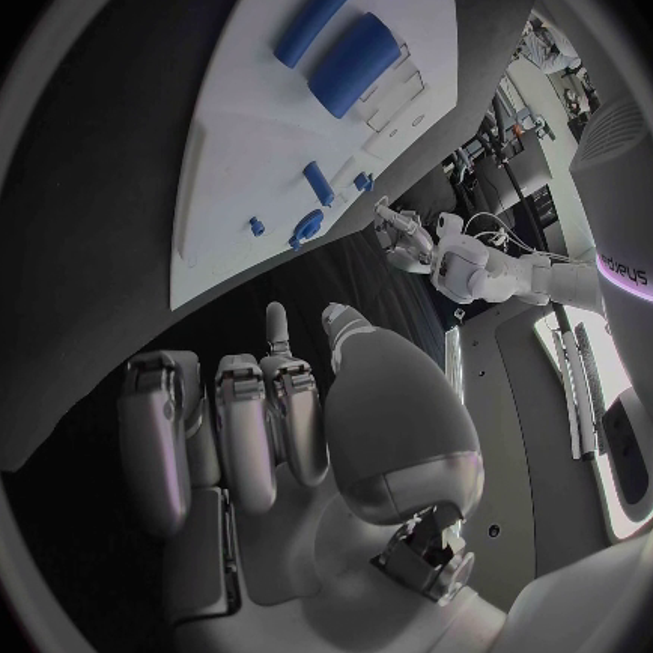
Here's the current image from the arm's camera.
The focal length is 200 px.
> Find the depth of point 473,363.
194.5 cm
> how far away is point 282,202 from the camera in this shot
20.7 cm
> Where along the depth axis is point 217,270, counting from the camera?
24.5 cm
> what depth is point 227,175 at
11.8 cm
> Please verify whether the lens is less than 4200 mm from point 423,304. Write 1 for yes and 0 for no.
1
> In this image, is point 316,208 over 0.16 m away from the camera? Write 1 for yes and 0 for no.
1
